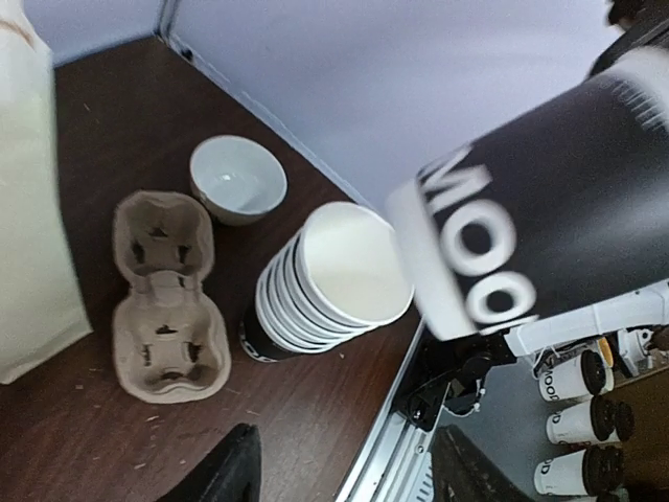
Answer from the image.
Measured against the lidless black cup at 544,199, the cardboard cup carrier at 167,303 falls to the left in the image.
compared to the small white bowl at 237,178, the lidless black cup at 544,199 is more to the right in this shot.
Toward the cardboard cup carrier at 167,303, the small white bowl at 237,178 must move in the image in this vertical direction: down.
